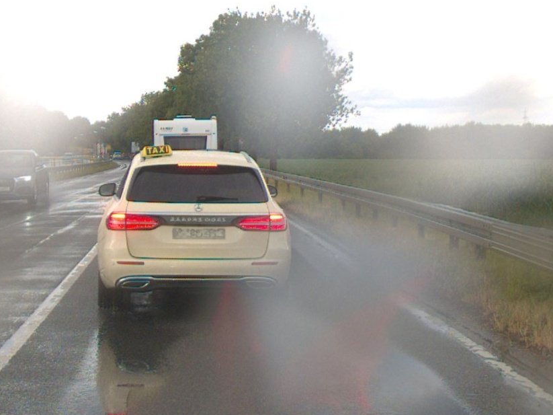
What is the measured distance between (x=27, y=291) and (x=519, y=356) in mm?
5352

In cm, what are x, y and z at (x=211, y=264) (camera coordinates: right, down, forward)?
(-56, 47, 945)

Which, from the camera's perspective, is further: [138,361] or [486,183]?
[486,183]

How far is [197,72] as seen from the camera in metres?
76.7

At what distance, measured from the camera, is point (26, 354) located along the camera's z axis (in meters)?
8.09

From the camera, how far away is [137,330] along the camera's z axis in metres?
9.36

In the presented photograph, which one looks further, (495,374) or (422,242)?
(422,242)

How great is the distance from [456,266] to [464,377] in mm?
5124

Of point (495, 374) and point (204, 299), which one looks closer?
point (495, 374)

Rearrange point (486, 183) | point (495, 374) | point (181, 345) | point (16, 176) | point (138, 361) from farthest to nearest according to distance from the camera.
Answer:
point (486, 183) → point (16, 176) → point (138, 361) → point (181, 345) → point (495, 374)

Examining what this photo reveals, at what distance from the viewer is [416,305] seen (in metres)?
10.9

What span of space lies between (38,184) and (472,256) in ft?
69.2

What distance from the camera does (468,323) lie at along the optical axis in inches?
383

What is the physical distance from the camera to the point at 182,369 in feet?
24.9

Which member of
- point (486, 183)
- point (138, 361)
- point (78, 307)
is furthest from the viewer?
point (486, 183)

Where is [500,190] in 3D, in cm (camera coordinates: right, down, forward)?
(782, -59, 3811)

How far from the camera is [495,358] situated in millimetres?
8181

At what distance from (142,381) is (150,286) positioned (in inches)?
30.3

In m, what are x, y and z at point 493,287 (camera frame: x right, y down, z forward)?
(2.20, 0.77, 11.17)

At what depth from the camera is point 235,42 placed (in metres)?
73.2

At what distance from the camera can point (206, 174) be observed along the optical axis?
31.4ft

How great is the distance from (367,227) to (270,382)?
9808mm

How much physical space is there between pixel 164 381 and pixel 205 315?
0.68m
